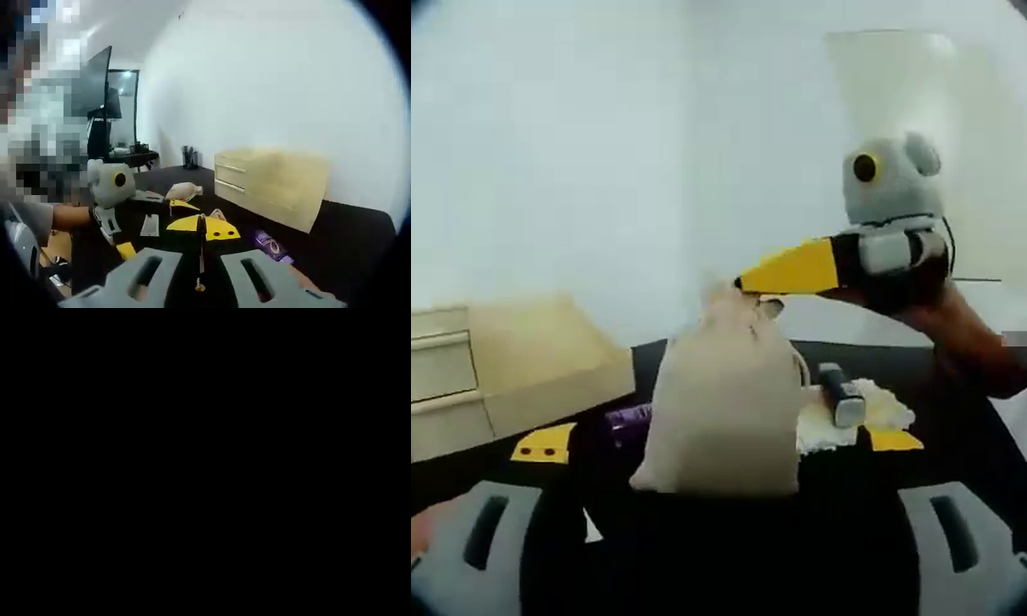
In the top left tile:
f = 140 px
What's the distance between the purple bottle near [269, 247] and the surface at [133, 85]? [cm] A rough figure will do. Somewhere around 291 cm.
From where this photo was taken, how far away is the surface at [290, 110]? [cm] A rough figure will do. I'd estimate 41 cm.
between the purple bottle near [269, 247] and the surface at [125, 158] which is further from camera the surface at [125, 158]
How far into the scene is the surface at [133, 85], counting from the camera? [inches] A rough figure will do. Somewhere near 85 in.
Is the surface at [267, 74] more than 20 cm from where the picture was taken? yes
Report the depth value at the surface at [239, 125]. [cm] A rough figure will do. 61 cm, roughly.
